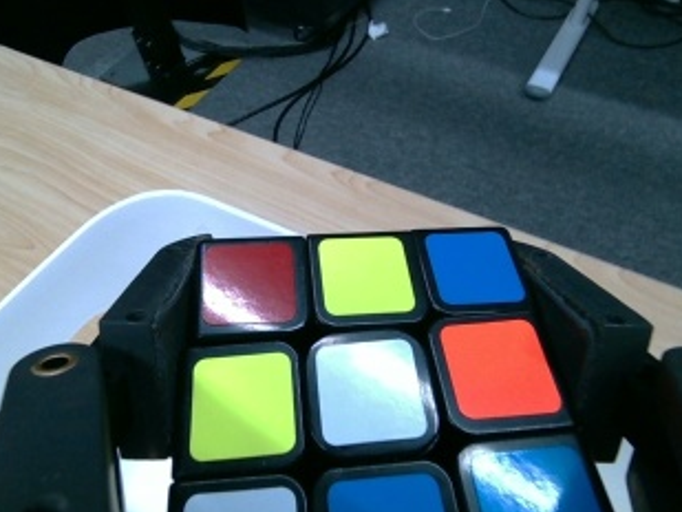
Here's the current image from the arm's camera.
Q1. What is the direct line distance between the spot at (411, 380) and the puzzle cube near (365, 374) (mm)?
A1. Approx. 8 mm.

Q2. what is distance of the puzzle cube near (365, 374) to the camera
[mm]
A2. Approx. 78 mm.

Q3. Which of these two is further from the camera: the spot at (427, 420), the spot at (153, 73)?
A3. The spot at (153, 73).

Q4. Measure the spot at (153, 73) to the spot at (601, 98), straight line. [mm]
A4. Approx. 1302 mm.

